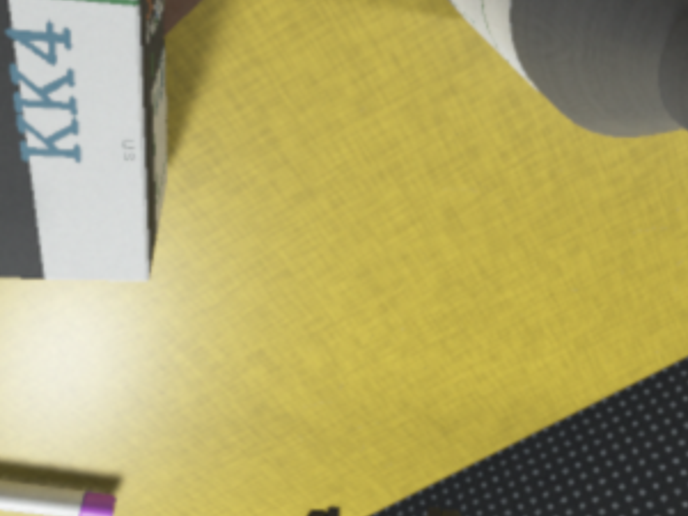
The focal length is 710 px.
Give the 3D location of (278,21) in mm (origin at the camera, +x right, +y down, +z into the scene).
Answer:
(-20, -74, 223)

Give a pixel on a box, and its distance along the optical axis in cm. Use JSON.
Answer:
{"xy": [65, 97], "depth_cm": 16.5}

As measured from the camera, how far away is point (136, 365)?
11.48 inches

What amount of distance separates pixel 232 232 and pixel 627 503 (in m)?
0.311

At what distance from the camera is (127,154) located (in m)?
0.174

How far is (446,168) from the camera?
259 mm

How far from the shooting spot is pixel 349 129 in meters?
0.246

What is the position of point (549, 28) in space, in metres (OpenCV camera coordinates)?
(0.040, -0.045, 0.135)

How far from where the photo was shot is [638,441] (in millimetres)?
449

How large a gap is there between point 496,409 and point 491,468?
0.583 feet

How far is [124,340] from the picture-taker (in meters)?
0.284

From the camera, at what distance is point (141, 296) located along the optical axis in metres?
0.274

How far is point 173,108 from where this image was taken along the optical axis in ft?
0.771
